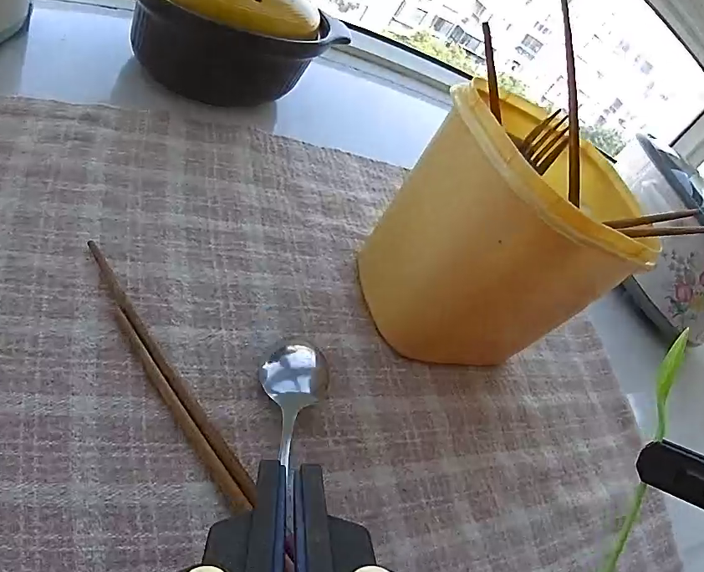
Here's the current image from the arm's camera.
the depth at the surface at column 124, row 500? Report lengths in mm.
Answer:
About 177 mm
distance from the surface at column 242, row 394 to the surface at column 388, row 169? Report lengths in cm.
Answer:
About 27.0 cm
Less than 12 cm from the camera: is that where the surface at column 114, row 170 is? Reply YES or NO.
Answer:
NO
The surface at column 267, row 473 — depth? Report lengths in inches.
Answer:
About 4.2 in
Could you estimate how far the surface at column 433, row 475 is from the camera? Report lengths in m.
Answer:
About 0.265 m
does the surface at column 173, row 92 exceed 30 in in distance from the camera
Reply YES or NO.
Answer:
NO
